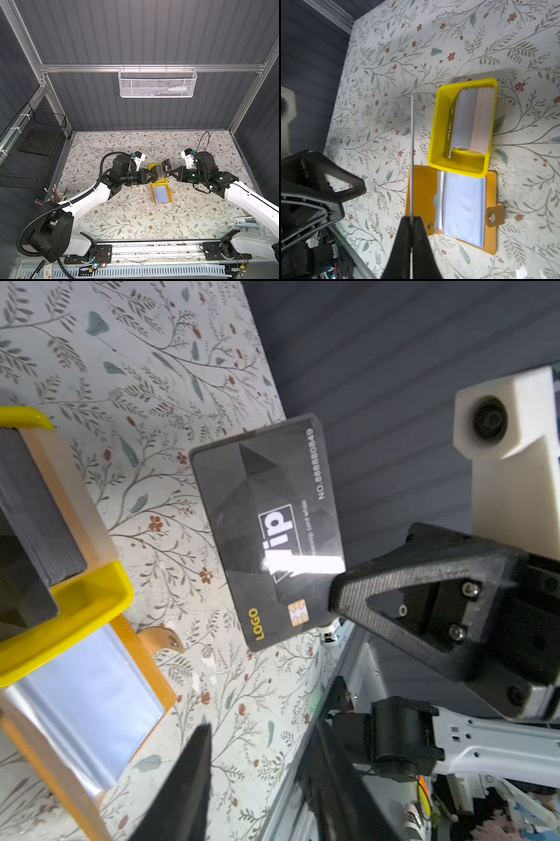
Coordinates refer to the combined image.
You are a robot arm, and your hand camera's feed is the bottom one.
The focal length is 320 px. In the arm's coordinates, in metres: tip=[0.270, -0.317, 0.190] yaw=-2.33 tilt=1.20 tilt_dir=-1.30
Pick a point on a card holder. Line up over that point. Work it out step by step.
Card holder: at (84, 702)
Spot straight below the gripper: (37, 738)
Error right in the image ~ 0.027 m
Error up in the image ~ 0.019 m
Image right, in the arm's axes = (cos(yaw), sin(yaw)) = (cos(-2.33), sin(-2.33)) = (-0.688, -0.725)
Image up, in the arm's axes = (-sin(yaw), cos(yaw)) = (0.725, -0.688)
Move = error right * image right + error up * image up = 0.027 * (-0.688, -0.725) + 0.019 * (0.725, -0.688) = (-0.005, -0.033) m
Goal = tip + move = (0.270, -0.317) + (-0.005, -0.033) = (0.265, -0.350) m
Distance to move = sqrt((-0.005)**2 + (-0.033)**2) = 0.033 m
Lined up before moving (within 0.02 m)? 0.033 >= 0.02, so no
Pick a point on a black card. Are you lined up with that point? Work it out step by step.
Black card: at (268, 524)
Spot straight below the gripper: (37, 738)
Error right in the image ~ 0.008 m
Error up in the image ~ 0.076 m
Image right, in the arm's axes = (cos(yaw), sin(yaw)) = (cos(-2.33), sin(-2.33)) = (-0.688, -0.725)
Image up, in the arm's axes = (-sin(yaw), cos(yaw)) = (0.725, -0.688)
Move = error right * image right + error up * image up = 0.008 * (-0.688, -0.725) + 0.076 * (0.725, -0.688) = (0.050, -0.058) m
Goal = tip + move = (0.270, -0.317) + (0.050, -0.058) = (0.320, -0.375) m
Distance to move = sqrt(0.050**2 + (-0.058)**2) = 0.077 m
Lined up (within 0.02 m)? 0.077 >= 0.02, so no
